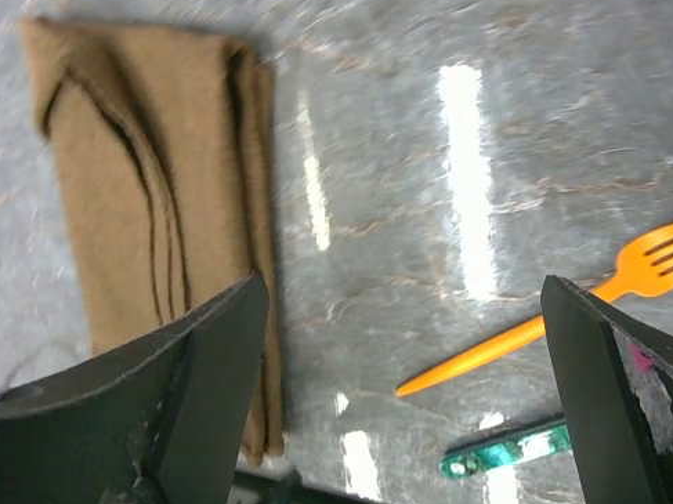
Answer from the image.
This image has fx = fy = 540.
Counting only the direction the gripper points, the cloth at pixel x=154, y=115 is ahead of the jaw tips by 144 mm.
The left/right displacement of the cloth relative to the tool tip is 133 mm left.
